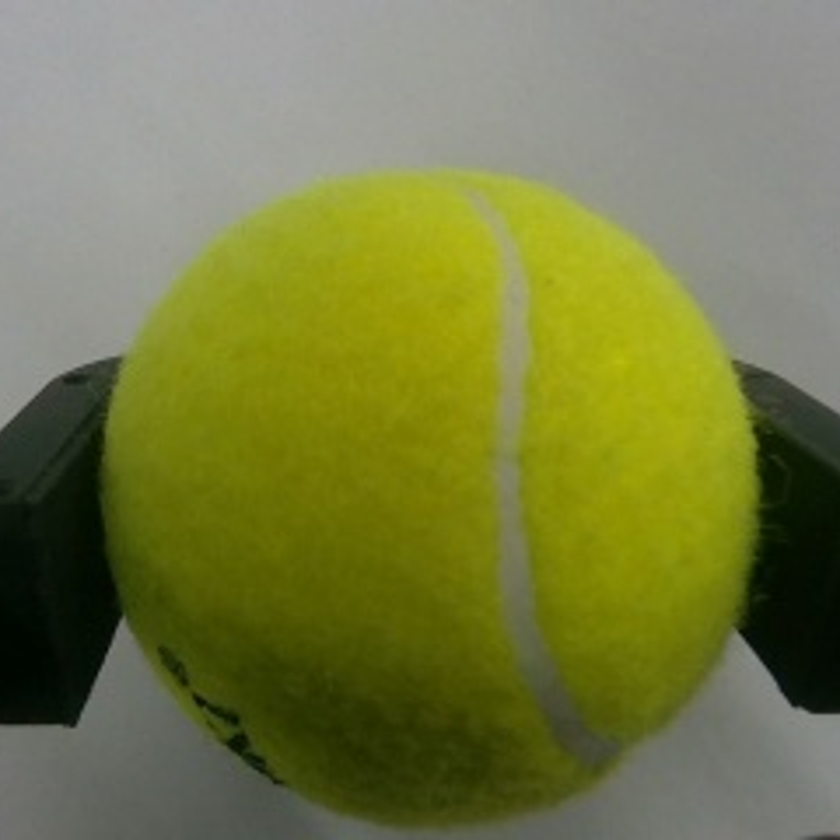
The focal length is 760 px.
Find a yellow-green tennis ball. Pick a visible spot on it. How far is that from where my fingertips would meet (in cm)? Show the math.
Where the fingertips would meet: at (412, 463), depth ≈ 11.2 cm
Yellow-green tennis ball: at (428, 491), depth ≈ 6.1 cm
Forward = object depth − fingertip depth = 6.1 − 11.2 = -5.1 cm
Right of the fingertips ≈ -0.3 cm
Down from the fingertips ≈ -0.1 cm
Straight-line distance = √(forward² + right² + down²) = √((-5.1)² + (-0.3)² + (-0.1)²) = 5.1 cm
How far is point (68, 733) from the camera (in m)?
0.13
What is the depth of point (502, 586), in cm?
6.1
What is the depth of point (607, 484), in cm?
6.3
